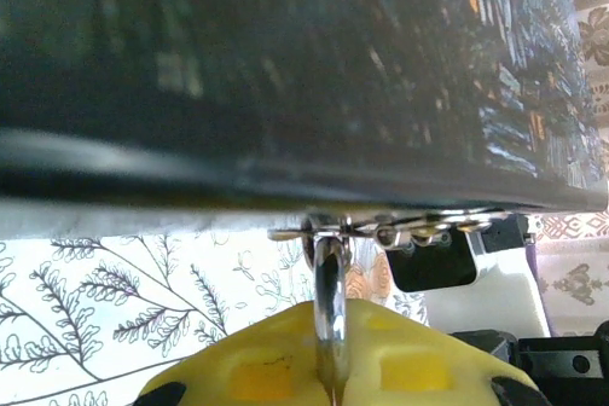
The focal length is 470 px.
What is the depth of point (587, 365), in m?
0.17
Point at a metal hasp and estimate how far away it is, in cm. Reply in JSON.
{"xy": [329, 249], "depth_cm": 6.7}
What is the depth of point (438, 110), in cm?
6.2
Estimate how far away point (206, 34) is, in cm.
3.6
